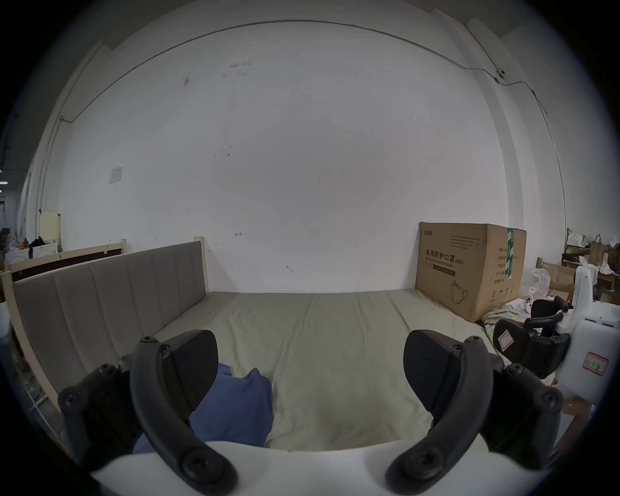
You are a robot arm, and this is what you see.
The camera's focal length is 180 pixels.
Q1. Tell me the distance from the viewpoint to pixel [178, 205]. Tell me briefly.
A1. Close to 106.9 centimeters.

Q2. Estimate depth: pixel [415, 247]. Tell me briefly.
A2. Its depth is about 120.0 centimeters.

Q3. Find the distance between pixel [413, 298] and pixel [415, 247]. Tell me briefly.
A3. It's about 38.8 centimeters.

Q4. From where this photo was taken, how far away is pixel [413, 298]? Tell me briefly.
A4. I'd estimate 102.4 centimeters.

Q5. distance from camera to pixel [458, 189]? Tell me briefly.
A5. Maybe 113.2 centimeters.

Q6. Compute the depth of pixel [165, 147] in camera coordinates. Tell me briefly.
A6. I'd say 100.0 centimeters.

